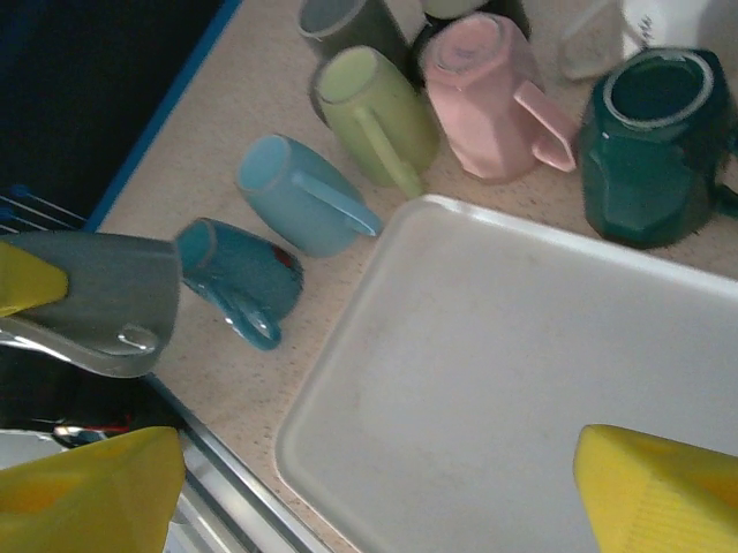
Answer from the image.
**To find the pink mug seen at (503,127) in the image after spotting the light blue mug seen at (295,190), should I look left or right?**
right

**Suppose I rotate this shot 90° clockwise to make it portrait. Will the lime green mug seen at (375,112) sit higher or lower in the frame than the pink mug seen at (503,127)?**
higher

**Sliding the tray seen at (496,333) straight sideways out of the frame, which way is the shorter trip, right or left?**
right

